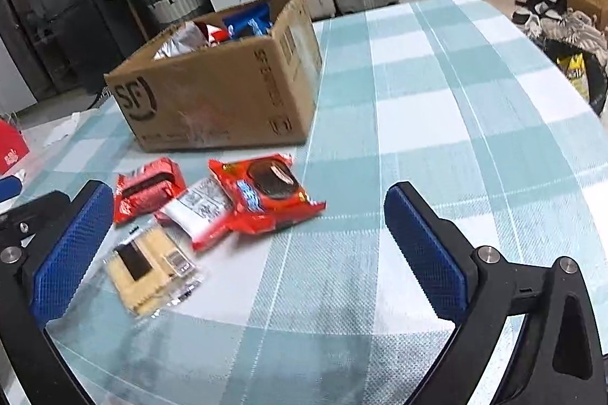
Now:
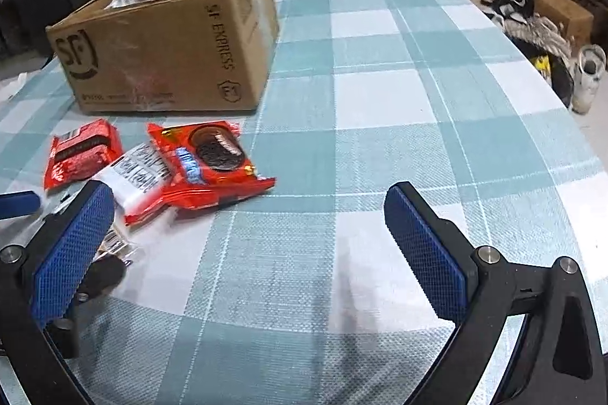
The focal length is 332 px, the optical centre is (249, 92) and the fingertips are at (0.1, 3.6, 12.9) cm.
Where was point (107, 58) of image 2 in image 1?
[165, 102]
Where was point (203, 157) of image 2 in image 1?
[260, 188]
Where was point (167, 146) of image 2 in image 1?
[228, 179]
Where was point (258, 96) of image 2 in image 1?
[307, 128]
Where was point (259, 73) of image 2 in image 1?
[306, 107]
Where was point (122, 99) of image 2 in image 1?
[181, 137]
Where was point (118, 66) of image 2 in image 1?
[175, 108]
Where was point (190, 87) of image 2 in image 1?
[243, 124]
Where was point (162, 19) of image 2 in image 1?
[214, 65]
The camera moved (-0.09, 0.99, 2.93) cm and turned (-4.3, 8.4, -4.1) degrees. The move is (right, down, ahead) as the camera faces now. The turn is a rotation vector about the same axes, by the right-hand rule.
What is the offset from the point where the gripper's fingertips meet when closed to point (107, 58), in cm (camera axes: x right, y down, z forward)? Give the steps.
Match in image 1: (165, 102)
Lens distortion: too large to triangulate
Depth ≈ 30.8 cm
Right of the camera ≈ -14.1 cm
Down from the camera ≈ -3.3 cm
From the fingertips = (right, down, depth) - fingertips = (-14.1, -3.3, 30.8) - (0.1, 3.6, 12.9) = (-14.2, -6.9, 17.9) cm
Between the fingers? no
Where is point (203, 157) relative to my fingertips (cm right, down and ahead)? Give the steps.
Match in image 1: (260, 188)
Lens distortion: small
Corrected for the turn = (260, 188) rotated by (4.3, -8.4, 4.1) degrees = (205, 161)
Parallax in y = 161 - 157 = 4 px, too small to triangulate
Depth ≈ 21.4 cm
Right of the camera = (x - centre x) × depth / focal length = (203 - 249) × 21.4 / 332 = -3.0 cm
Down from the camera = (y - centre y) × depth / focal length = (157 - 92) × 21.4 / 332 = 4.2 cm
From the fingertips = (right, down, depth) - fingertips = (-3.0, 4.2, 21.4) - (0.1, 3.6, 12.9) = (-3.1, 0.6, 8.5) cm
Between the fingers? no
